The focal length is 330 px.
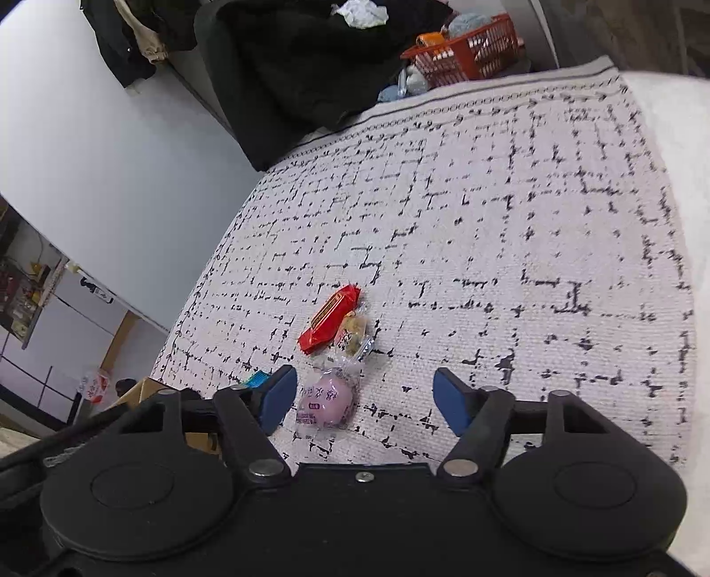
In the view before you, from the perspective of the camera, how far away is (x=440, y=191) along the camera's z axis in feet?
0.98

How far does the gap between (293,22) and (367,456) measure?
61.9 centimetres

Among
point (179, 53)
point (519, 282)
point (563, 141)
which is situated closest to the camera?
point (519, 282)

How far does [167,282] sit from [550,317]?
148.9cm

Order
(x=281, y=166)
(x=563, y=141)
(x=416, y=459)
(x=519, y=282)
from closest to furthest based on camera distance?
(x=416, y=459)
(x=519, y=282)
(x=563, y=141)
(x=281, y=166)

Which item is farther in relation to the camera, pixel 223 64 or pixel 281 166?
pixel 281 166

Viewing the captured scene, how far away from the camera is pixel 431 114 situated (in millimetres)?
380

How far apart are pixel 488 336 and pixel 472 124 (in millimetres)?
257

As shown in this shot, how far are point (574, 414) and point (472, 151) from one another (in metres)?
0.29

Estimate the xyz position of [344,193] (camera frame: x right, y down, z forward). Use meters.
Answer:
(-0.025, -0.120, 0.390)

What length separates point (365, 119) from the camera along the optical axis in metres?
0.47

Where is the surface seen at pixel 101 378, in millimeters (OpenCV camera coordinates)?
(-1932, 634, 1803)

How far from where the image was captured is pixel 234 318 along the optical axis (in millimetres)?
389

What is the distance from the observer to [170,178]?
1.23 m

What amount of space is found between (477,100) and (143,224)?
1367 mm

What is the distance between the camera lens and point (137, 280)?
1.18 m

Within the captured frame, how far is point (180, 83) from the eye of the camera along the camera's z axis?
115.6 cm

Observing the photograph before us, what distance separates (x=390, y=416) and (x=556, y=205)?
0.631ft

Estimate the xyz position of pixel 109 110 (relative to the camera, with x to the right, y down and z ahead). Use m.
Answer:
(-1.093, -0.779, 0.933)

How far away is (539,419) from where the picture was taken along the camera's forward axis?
3.04 inches

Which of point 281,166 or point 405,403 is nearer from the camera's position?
point 405,403

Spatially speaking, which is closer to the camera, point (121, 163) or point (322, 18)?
point (322, 18)

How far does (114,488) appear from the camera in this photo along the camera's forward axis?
0.04 m
